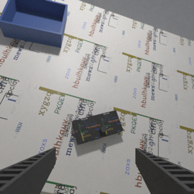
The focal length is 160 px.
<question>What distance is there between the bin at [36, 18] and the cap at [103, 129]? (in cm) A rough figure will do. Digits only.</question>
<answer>47</answer>
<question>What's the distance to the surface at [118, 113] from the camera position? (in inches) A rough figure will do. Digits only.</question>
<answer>19</answer>
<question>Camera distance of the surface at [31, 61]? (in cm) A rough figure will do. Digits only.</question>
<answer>50</answer>
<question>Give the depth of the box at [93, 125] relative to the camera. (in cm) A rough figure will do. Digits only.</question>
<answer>43</answer>
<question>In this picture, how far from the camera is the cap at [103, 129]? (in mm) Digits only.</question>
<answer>412</answer>
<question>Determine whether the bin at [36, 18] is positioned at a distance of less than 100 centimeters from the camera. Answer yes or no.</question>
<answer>Yes.</answer>
